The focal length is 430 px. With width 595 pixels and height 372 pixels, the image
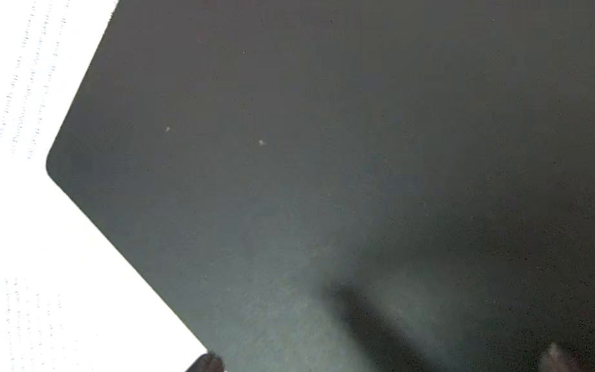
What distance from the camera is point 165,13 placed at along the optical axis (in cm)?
15.4

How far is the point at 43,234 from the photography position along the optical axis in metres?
0.191

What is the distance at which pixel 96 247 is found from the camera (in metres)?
0.174

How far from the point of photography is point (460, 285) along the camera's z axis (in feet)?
0.331

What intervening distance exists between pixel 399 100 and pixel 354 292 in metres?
0.048

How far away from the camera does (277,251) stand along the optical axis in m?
0.129

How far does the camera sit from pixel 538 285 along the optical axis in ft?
0.300

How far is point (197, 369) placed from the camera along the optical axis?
0.316ft

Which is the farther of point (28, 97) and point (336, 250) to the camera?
point (28, 97)

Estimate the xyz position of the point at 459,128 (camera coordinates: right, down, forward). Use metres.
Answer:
(0.039, -0.013, 0.100)

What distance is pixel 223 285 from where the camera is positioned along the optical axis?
140mm

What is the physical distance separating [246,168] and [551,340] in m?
0.090

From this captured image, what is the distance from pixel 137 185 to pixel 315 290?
0.074 m

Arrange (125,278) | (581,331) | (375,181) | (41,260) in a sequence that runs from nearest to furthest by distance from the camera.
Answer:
(581,331), (375,181), (125,278), (41,260)

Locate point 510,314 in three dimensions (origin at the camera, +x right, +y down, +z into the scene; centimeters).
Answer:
(4.8, 2.7, 9.5)

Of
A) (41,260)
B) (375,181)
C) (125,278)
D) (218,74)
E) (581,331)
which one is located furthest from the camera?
(41,260)

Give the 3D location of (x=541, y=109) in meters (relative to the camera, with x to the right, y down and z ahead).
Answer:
(0.055, -0.016, 0.089)

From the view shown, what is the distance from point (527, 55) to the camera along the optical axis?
90 mm

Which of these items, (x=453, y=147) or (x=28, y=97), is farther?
(x=28, y=97)

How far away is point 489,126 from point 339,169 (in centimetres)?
4.1

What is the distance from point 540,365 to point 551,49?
64 millimetres

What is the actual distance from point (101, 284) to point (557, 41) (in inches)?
6.41

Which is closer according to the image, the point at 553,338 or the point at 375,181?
the point at 553,338
